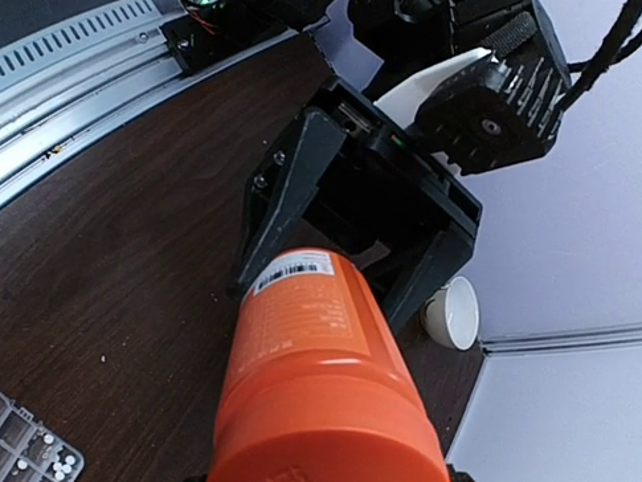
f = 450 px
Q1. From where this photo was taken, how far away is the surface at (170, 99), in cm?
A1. 44.3 centimetres, roughly.

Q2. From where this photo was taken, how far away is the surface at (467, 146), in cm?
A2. 15.5 centimetres, roughly.

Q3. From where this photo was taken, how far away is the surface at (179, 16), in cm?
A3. 46.3 centimetres, roughly.

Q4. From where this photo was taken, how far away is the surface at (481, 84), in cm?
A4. 12.6 centimetres, roughly.

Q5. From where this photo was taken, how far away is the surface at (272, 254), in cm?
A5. 16.4 centimetres, roughly.

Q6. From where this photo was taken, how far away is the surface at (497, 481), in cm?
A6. 64.3 centimetres, roughly.

